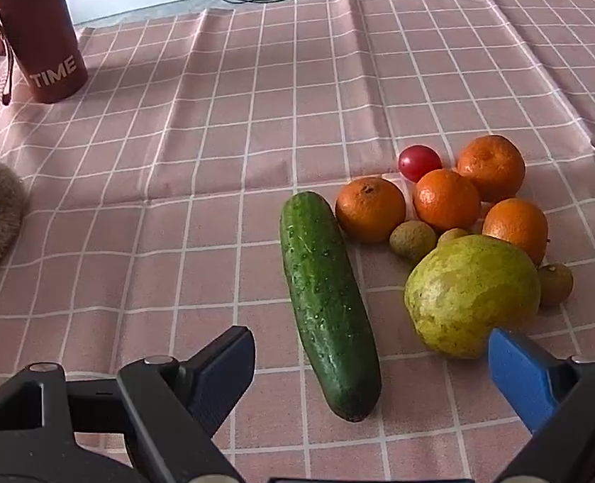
Operator: does the yellow-green pear-like fruit at column 471, row 295 sit closer to the lens than the table at column 241, row 105 does
True or false?
Robot: True.
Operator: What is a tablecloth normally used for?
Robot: Covering and protecting a table.
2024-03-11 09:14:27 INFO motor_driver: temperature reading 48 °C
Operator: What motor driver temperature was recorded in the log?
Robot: The log recorded a temperature of 48 °C.
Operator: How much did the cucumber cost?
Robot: Can't tell from the photo.
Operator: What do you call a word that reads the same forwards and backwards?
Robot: A palindrome.
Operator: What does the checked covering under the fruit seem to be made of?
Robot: It seems to be made of fabric.
